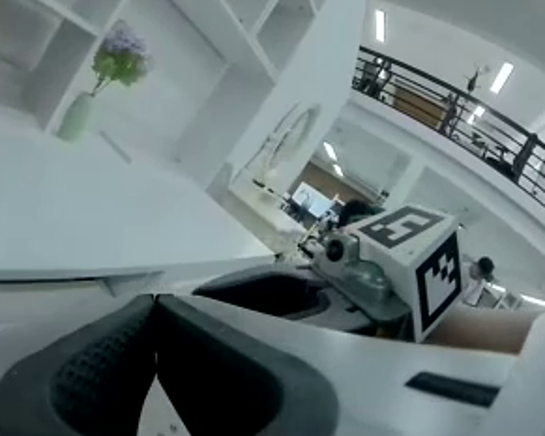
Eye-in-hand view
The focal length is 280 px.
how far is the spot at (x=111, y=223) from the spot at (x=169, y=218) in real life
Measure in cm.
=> Roughly 20.9 centimetres in a straight line.
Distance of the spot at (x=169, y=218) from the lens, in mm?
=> 605 millimetres or so.
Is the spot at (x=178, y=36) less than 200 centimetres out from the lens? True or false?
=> true
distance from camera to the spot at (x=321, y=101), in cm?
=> I'd say 228.5 centimetres.
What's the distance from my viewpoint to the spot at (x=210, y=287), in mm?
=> About 225 millimetres.
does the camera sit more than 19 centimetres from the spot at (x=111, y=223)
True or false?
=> true
